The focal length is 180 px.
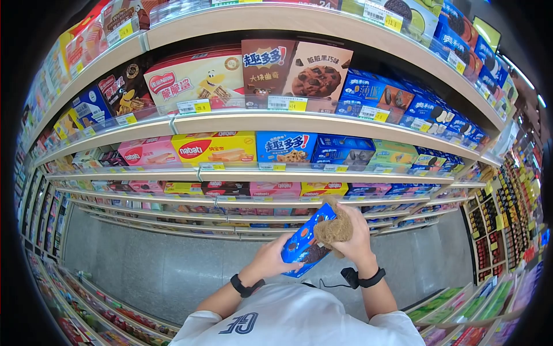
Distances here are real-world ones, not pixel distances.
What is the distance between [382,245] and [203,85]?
1.852 metres

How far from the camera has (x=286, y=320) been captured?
0.746 ft

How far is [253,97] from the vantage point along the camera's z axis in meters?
0.329

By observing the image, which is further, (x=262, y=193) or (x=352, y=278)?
(x=262, y=193)

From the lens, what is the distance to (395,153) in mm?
513

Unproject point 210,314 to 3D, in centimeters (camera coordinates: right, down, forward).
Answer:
(-16.8, 29.4, 29.0)

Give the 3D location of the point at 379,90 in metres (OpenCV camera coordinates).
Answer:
(0.200, -0.198, 0.302)

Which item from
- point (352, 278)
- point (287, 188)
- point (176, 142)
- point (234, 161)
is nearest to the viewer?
point (352, 278)

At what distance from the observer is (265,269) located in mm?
366

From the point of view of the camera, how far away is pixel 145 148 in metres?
0.418

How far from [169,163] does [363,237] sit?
1.937 ft

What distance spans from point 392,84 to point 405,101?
0.194ft

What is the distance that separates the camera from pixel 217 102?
13.27 inches

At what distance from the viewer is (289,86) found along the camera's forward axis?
0.307 meters

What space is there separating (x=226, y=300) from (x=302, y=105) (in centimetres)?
45.7

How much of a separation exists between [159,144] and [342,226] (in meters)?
0.532

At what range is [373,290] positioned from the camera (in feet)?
1.090

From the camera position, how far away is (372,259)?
1.127 ft

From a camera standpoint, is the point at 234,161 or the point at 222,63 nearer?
the point at 222,63

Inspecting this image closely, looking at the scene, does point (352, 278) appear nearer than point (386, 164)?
Yes

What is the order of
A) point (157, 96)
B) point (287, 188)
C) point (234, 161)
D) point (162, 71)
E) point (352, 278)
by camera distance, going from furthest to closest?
point (287, 188), point (234, 161), point (352, 278), point (157, 96), point (162, 71)

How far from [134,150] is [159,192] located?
27.0 cm

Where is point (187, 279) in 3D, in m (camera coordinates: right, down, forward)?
(-0.777, 0.769, 1.104)
